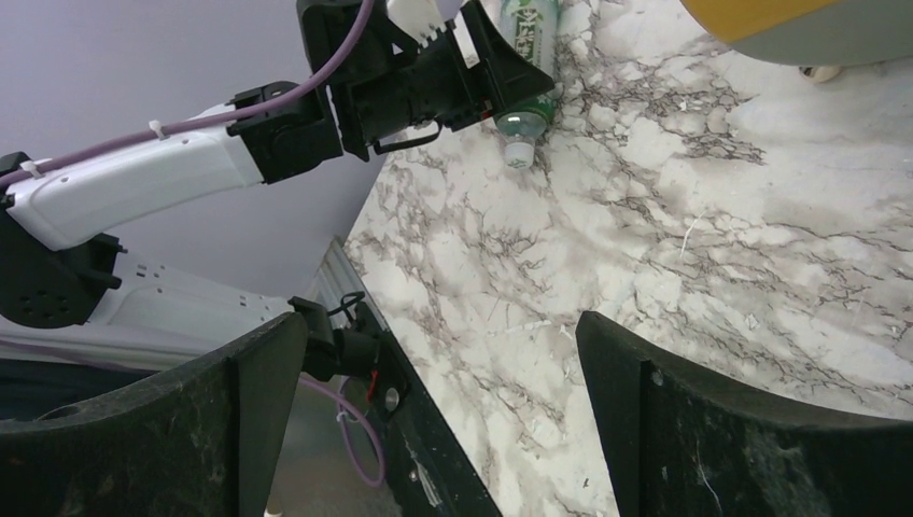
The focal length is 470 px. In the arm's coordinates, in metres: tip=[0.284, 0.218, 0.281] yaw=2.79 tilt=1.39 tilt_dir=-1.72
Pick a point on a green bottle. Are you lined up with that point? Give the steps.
Green bottle: at (528, 26)
Where the gripper would land if it went straight down: (743, 395)
Error right in the image: about -0.093 m
Error up in the image: about 0.384 m
Image right, in the arm's axes = (cos(yaw), sin(yaw)) = (cos(2.79), sin(2.79)) = (-0.939, 0.344)
Image up, in the arm's axes = (-sin(yaw), cos(yaw)) = (-0.344, -0.939)
Move = error right * image right + error up * image up = -0.093 * (-0.939, 0.344) + 0.384 * (-0.344, -0.939) = (-0.045, -0.393) m
New position = tip + move = (0.284, 0.218) + (-0.045, -0.393) = (0.239, -0.175) m
Length of the move = sqrt((-0.045)^2 + (-0.393)^2) = 0.396 m
Lined up (within 0.02 m)? 0.396 >= 0.02, so no
